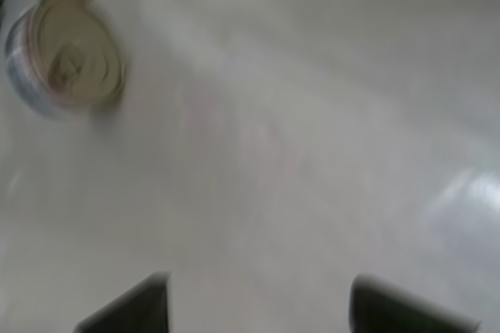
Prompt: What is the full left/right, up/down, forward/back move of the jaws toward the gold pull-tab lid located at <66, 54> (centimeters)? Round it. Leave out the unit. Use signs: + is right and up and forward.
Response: [-13, 6, 25]

